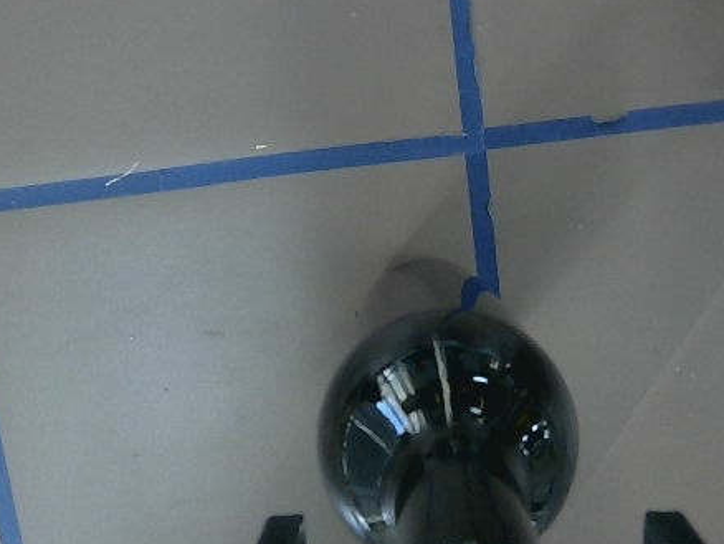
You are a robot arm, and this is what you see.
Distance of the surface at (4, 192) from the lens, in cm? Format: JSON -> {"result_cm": 35.7}
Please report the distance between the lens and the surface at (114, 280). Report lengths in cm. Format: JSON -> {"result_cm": 36.1}
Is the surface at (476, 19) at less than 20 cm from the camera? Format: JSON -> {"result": false}
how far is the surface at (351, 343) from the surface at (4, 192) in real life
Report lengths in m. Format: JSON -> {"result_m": 0.171}
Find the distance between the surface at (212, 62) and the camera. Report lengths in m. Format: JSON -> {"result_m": 0.345}
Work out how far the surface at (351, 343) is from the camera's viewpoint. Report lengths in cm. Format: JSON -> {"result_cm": 36.0}
